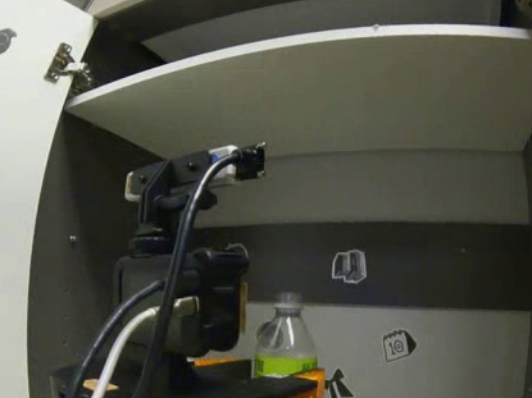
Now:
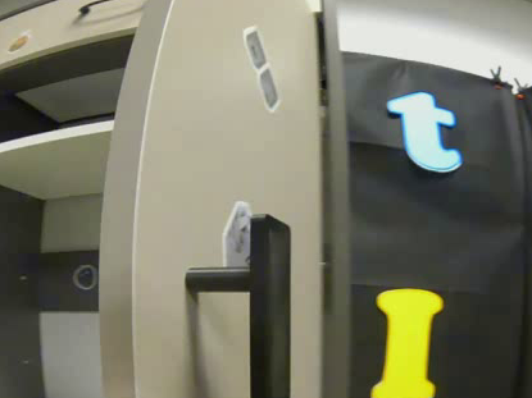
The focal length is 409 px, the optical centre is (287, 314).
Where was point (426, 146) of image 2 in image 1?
out of view
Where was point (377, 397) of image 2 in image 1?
out of view
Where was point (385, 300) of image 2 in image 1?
out of view
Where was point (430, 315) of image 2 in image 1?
out of view
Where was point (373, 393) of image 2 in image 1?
out of view
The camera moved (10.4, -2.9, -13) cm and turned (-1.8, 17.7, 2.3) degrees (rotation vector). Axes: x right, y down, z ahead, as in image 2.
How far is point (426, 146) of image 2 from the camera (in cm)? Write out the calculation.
In image 1: out of view, so can't triangulate
Estimated depth ≈ 100.0 cm
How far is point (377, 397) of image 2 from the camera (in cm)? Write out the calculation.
In image 1: out of view, so can't triangulate
Estimated depth ≈ 101.3 cm
